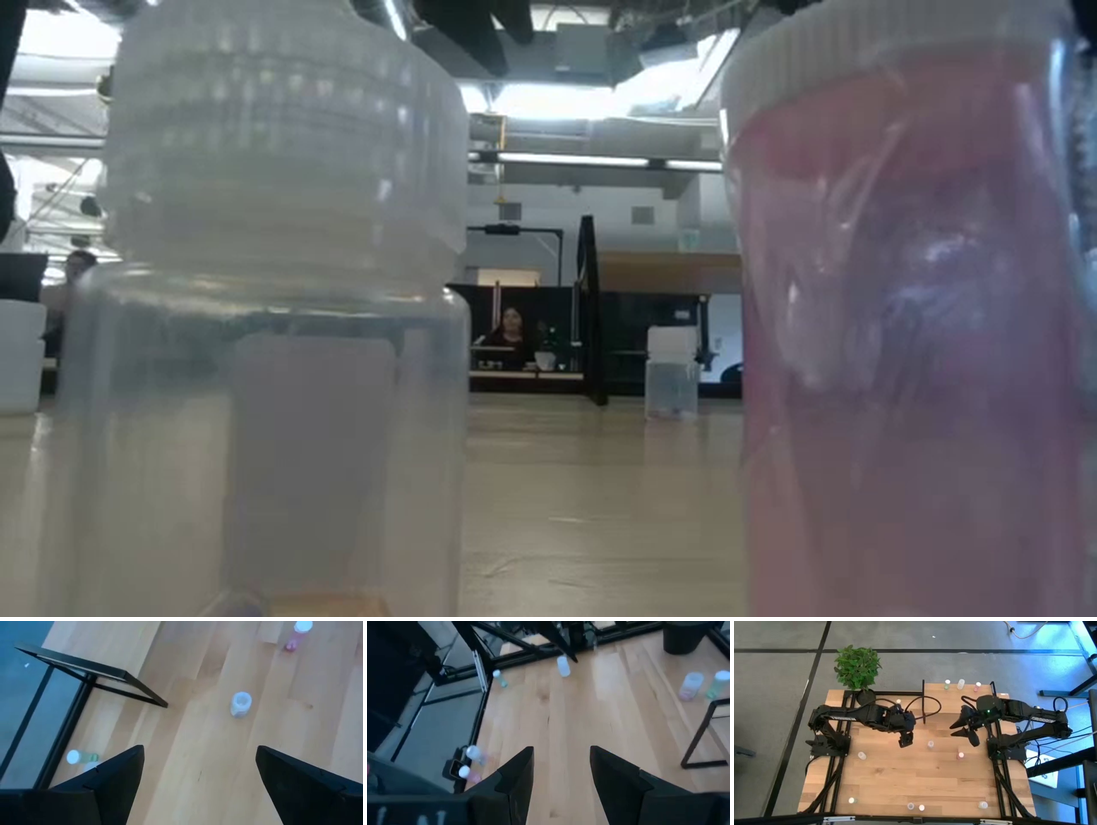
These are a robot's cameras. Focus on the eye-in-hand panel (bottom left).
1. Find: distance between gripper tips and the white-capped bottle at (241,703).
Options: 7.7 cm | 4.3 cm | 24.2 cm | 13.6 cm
24.2 cm
